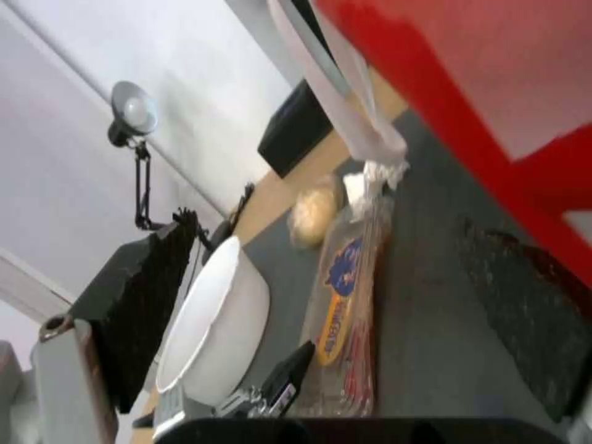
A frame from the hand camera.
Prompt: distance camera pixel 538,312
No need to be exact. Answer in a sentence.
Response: Pixel 538,312 appears at a camera distance of 80 mm.

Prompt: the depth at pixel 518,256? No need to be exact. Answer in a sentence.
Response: As far as I can tell, pixel 518,256 is 90 mm from the camera.

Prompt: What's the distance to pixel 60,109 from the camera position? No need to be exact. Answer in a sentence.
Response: From where the picture was taken, pixel 60,109 is about 1036 mm away.

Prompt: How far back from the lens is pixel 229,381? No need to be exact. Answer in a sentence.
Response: From the viewpoint of this photo, pixel 229,381 is 481 mm away.

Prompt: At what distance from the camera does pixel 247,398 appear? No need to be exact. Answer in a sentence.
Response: The distance from the camera to pixel 247,398 is 308 mm.

